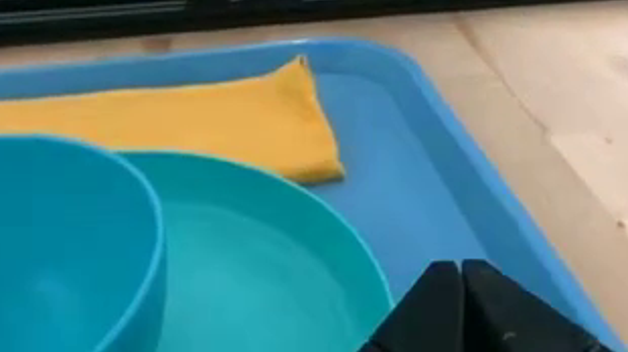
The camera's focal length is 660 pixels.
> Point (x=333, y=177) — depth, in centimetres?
About 37.2 centimetres.
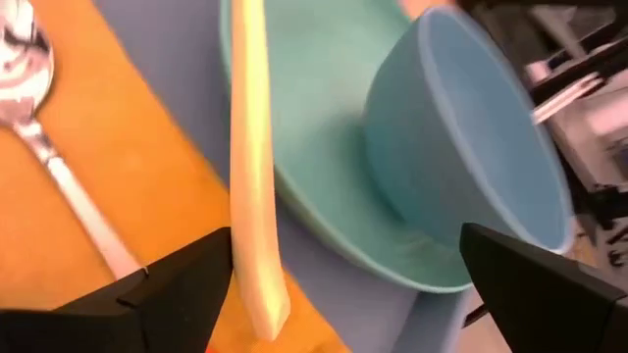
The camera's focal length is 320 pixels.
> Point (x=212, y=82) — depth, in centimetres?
About 16.6 centimetres.
